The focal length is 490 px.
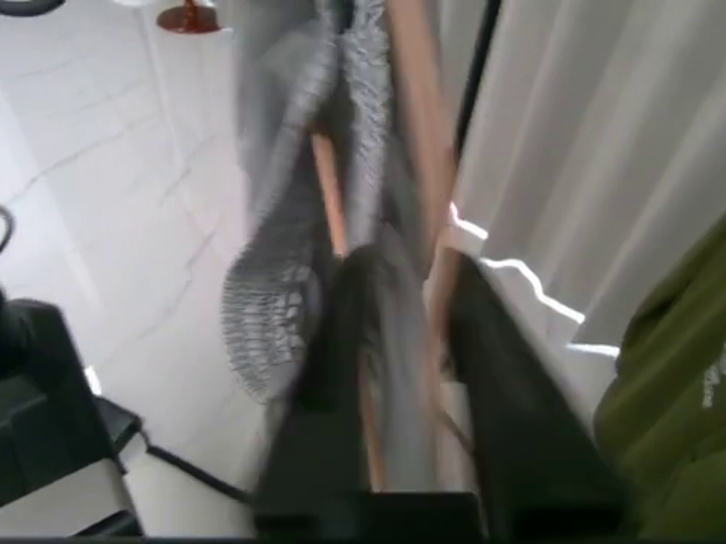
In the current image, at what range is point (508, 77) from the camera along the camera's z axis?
1.356 meters

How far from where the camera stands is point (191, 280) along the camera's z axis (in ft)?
4.971

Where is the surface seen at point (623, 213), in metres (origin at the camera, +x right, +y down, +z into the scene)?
(0.659, -0.148, 1.231)

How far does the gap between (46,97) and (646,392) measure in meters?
2.510

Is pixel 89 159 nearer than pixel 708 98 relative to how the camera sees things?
No

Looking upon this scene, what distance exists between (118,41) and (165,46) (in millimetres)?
251

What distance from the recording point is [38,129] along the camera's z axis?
1.975 meters

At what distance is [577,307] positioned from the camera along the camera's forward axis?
146.8 centimetres

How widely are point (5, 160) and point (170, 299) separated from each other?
0.978m

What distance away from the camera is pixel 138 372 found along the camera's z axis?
1.275m

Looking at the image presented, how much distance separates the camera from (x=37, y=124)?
200.0cm

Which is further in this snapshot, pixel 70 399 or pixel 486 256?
pixel 486 256

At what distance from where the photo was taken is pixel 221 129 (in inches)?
83.16

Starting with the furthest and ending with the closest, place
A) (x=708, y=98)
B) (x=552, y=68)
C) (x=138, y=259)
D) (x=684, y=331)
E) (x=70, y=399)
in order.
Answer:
(x=138, y=259) → (x=552, y=68) → (x=708, y=98) → (x=684, y=331) → (x=70, y=399)

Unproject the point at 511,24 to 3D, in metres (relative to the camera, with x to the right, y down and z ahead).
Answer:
(0.391, -0.650, 1.275)

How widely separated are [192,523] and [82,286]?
2.612 ft

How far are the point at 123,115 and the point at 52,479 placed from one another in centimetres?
208.0

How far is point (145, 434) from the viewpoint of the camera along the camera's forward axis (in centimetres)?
116.2

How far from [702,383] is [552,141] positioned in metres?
0.925

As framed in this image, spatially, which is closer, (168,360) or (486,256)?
(168,360)

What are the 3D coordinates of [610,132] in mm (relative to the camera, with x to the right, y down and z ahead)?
(602, -341, 1184)

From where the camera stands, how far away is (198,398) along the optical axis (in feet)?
4.091

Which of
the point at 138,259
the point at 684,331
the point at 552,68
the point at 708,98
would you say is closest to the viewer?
the point at 684,331
